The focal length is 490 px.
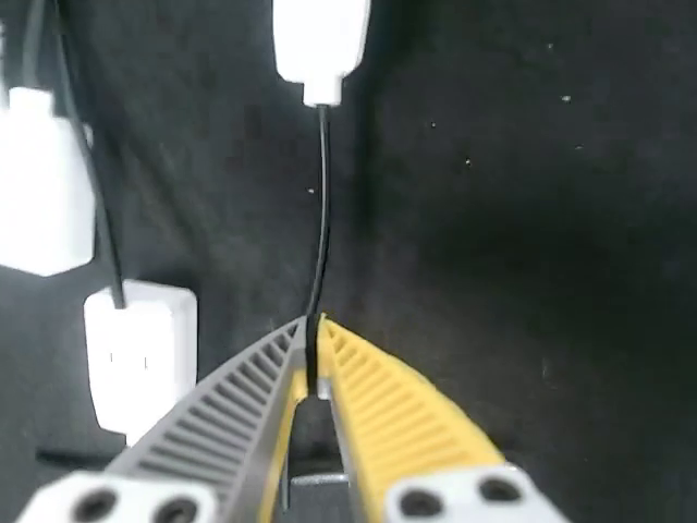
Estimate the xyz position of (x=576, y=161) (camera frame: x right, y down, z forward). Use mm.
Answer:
(68, -26, 141)

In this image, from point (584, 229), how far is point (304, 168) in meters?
0.085

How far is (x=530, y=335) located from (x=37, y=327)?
176 mm

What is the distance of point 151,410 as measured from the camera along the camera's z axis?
0.527 feet

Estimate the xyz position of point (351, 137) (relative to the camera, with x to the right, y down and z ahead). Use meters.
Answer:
(0.004, -0.036, 0.152)

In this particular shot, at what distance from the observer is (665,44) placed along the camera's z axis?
0.430ft

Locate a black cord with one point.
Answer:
(322, 218)

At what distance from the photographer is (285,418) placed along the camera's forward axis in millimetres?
105

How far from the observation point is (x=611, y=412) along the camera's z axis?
0.151 metres

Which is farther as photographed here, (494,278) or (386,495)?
(494,278)

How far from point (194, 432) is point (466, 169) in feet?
0.340

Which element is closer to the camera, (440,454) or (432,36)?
(440,454)

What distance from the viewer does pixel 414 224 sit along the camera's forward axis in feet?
0.501

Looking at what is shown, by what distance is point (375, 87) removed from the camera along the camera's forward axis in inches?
5.82

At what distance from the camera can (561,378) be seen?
152 millimetres

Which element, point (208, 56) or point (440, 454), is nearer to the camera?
point (440, 454)

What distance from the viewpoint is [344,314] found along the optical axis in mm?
162

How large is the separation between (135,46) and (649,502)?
0.711ft
